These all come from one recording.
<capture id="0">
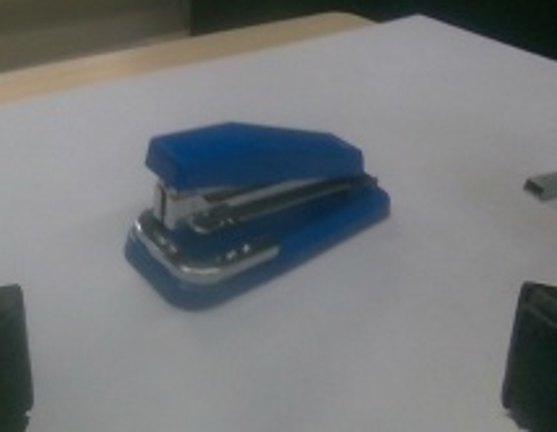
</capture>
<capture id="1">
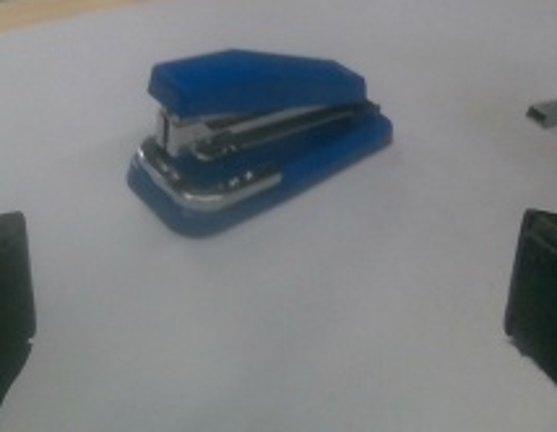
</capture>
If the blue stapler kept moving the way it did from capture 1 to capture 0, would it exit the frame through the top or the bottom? the bottom
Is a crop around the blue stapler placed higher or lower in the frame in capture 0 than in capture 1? lower
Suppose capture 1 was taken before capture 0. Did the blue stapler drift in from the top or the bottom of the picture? the top
